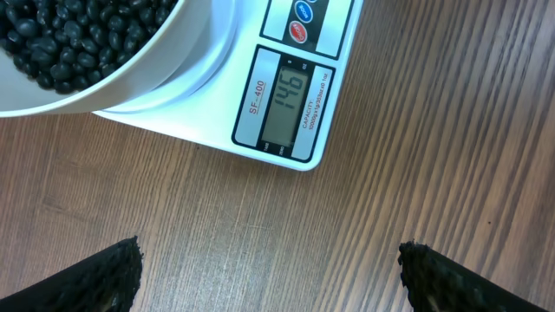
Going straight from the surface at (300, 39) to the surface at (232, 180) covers 10.9cm.
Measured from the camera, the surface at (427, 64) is 20.4cm away.
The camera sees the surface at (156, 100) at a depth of 17.5cm.
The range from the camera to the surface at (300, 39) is 18.7cm.
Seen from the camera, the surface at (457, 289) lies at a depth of 7.1cm.
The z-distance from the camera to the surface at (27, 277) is 21.1cm.
